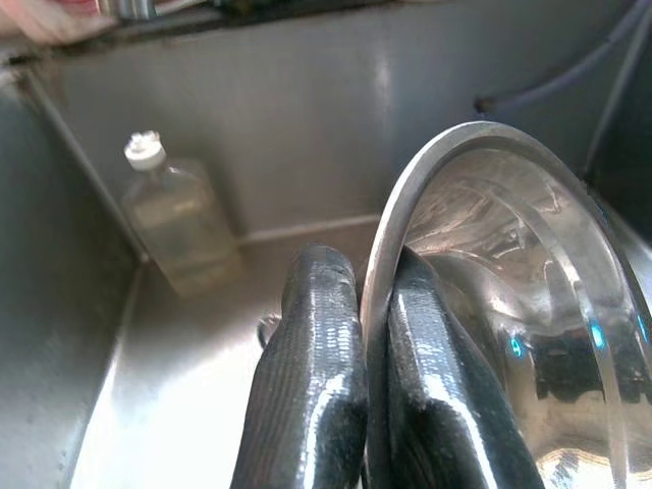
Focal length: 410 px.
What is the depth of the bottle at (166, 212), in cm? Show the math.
Actual size ~ 7.2 cm
Endpoints: (133, 227), (213, 193)
Apparent size = sqrt((213 - 133)**2 + (227 - 193)**2) = 87 px
Depth = focal length * actual size / apparent size = 410 * 7.2 / 87 = 33.9 cm
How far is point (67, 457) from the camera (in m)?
0.288
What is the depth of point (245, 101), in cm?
33.9
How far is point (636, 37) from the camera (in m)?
0.333
